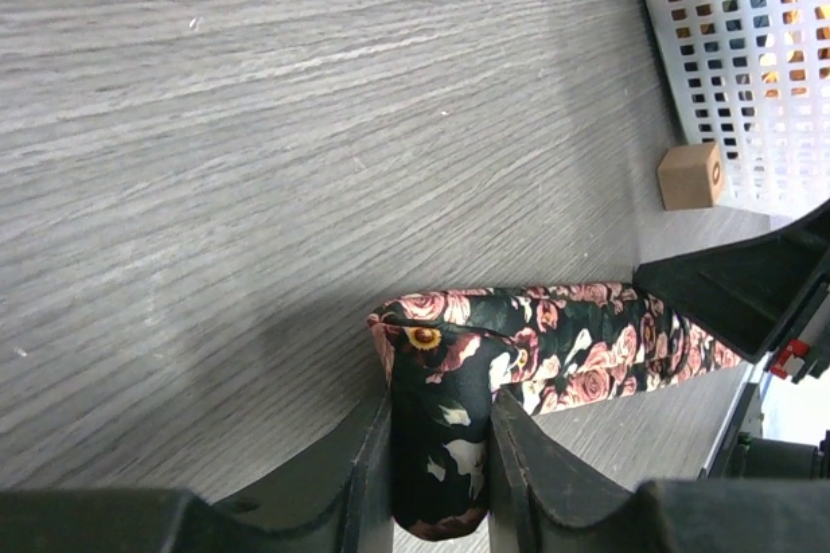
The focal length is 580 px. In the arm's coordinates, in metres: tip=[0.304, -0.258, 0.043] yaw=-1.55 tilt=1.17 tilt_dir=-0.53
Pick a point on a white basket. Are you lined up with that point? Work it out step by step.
White basket: at (767, 59)
Spot straight below the gripper: (357, 389)
Offset right in the image ≈ 0.218 m
Offset up in the image ≈ 0.160 m
Image right, in the arm's axes = (cos(yaw), sin(yaw)) = (cos(-1.55), sin(-1.55)) = (0.021, -1.000)
Image up, in the arm's axes = (-sin(yaw), cos(yaw)) = (1.000, 0.021)
Move = offset right · image right + offset up · image up = 0.218 · (0.021, -1.000) + 0.160 · (1.000, 0.021) = (0.165, -0.215) m
Target = tip + move = (0.304, -0.258) + (0.165, -0.215) = (0.469, -0.473) m
Distance to move = √(0.165² + (-0.215)²) = 0.271 m
Lined up (within 0.02 m)? 0.271 ≥ 0.02, so no
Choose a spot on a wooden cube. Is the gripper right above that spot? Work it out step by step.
Wooden cube: at (692, 174)
Spot straight below the gripper: (357, 389)
Offset right in the image ≈ 0.242 m
Offset up in the image ≈ 0.114 m
Image right, in the arm's axes = (cos(yaw), sin(yaw)) = (cos(-1.55), sin(-1.55)) = (0.021, -1.000)
Image up, in the arm's axes = (-sin(yaw), cos(yaw)) = (1.000, 0.021)
Move = offset right · image right + offset up · image up = 0.242 · (0.021, -1.000) + 0.114 · (1.000, 0.021) = (0.119, -0.240) m
Target = tip + move = (0.304, -0.258) + (0.119, -0.240) = (0.423, -0.498) m
Distance to move = √(0.119² + (-0.240)²) = 0.268 m
Lined up (within 0.02 m)? 0.268 ≥ 0.02, so no
